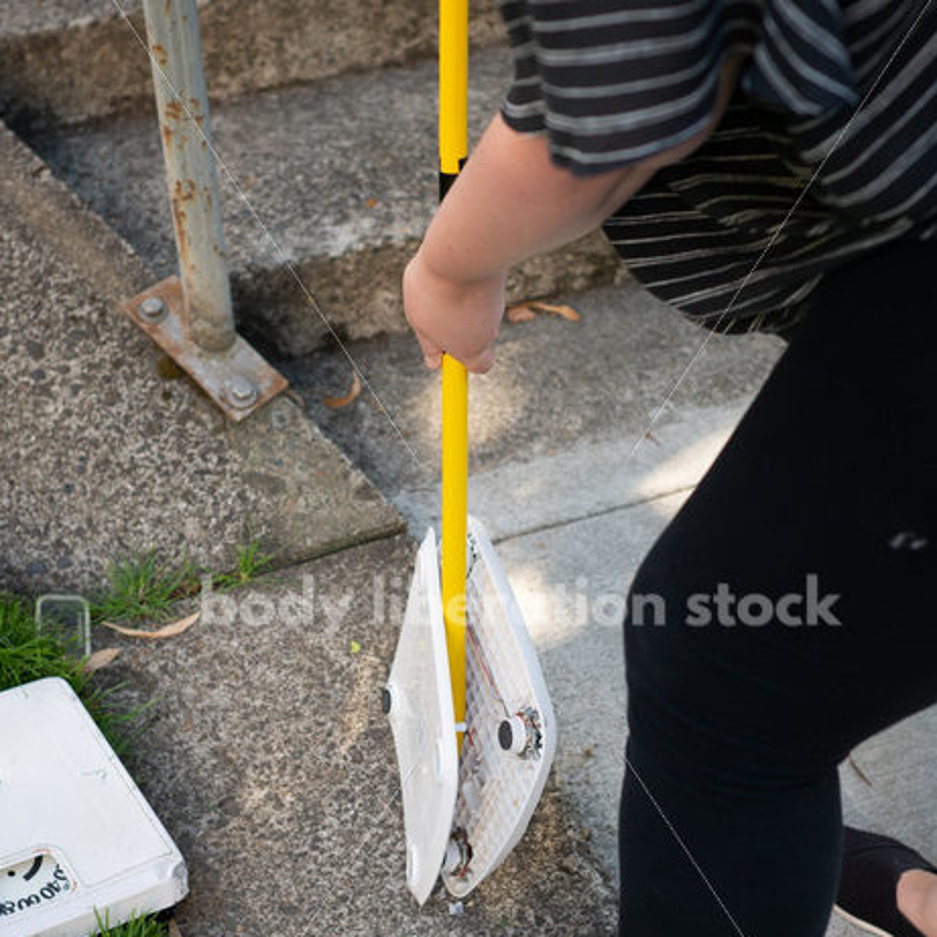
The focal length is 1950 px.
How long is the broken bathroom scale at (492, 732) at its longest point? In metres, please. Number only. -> 0.27
